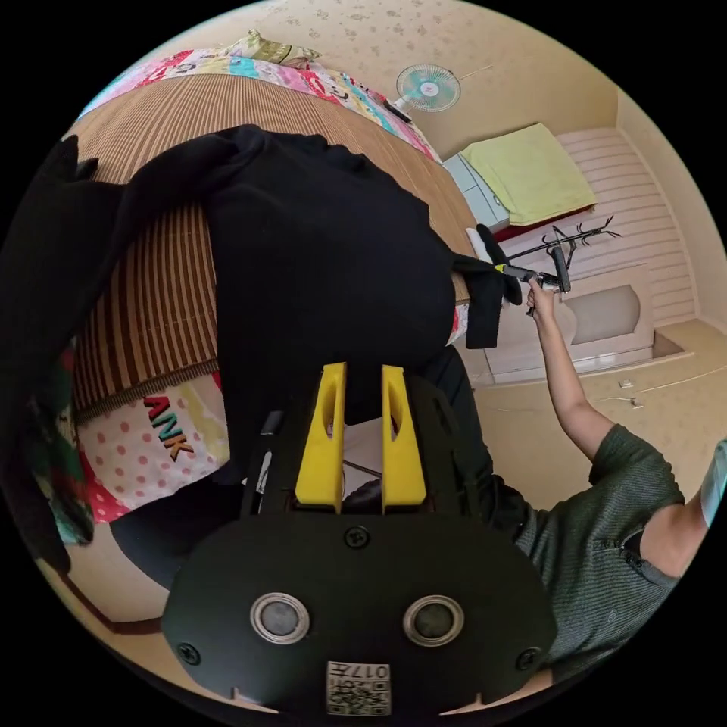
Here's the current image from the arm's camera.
Looking at this photo, would you say pixel [299, 433] is nearer to the camera than pixel [204, 415]? (Y/N)
Y

Pixel [502, 229] vs pixel [501, 202]: is the first one nearer the camera? (Y/N)
N

Pixel [338, 550] — depth?
around 1.7 inches

Is pixel [291, 442] or pixel [505, 252] the nearer one?
pixel [291, 442]

